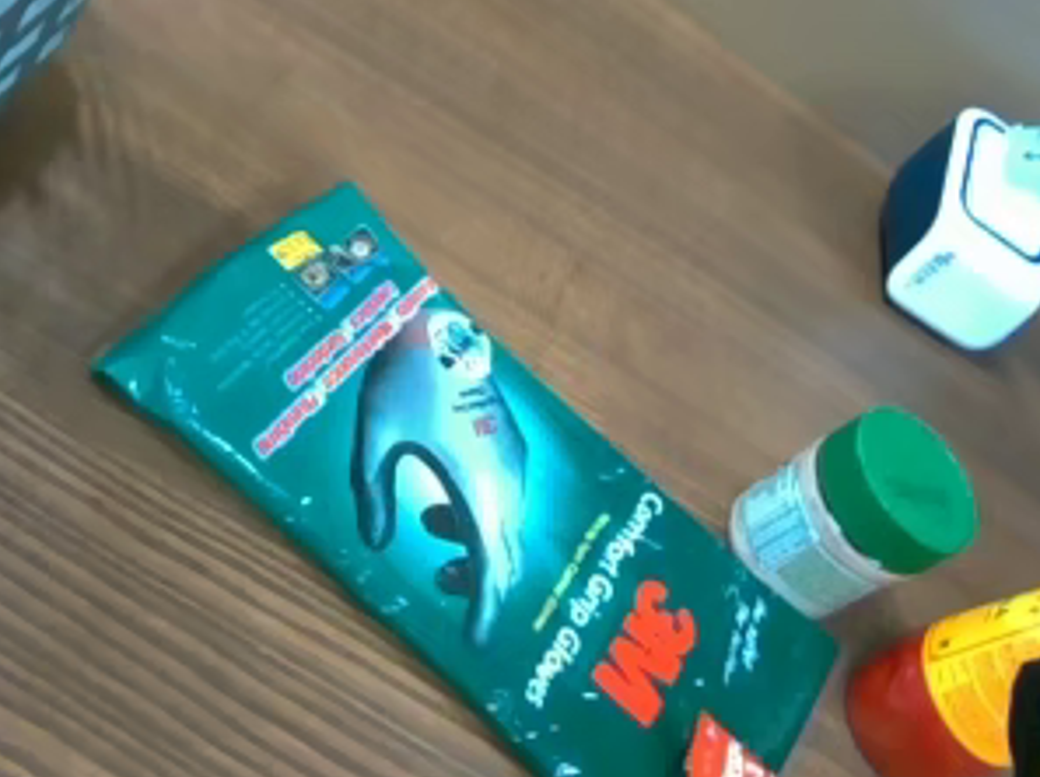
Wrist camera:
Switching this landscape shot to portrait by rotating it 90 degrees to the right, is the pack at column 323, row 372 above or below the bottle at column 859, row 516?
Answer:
above
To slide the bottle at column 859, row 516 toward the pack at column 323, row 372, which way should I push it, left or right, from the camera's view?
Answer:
left
